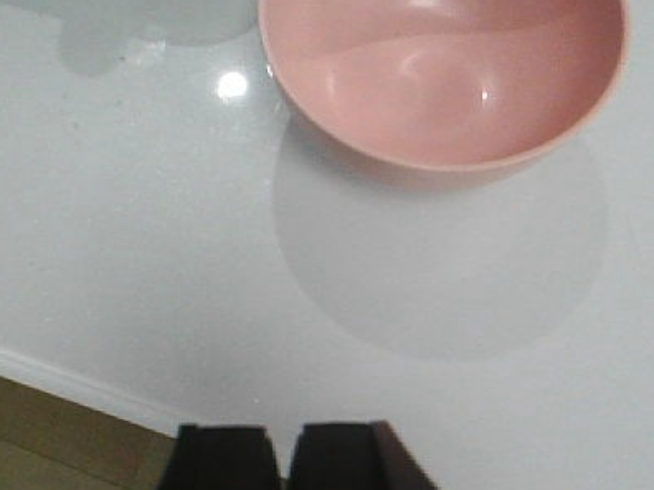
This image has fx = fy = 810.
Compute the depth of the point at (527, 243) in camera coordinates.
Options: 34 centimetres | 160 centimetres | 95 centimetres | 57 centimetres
34 centimetres
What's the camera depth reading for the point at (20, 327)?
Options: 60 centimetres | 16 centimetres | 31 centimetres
31 centimetres
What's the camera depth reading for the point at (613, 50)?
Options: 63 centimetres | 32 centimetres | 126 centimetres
32 centimetres
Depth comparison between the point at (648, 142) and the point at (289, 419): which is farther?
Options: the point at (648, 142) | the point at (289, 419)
the point at (648, 142)
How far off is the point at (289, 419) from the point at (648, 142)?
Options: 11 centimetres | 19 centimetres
19 centimetres
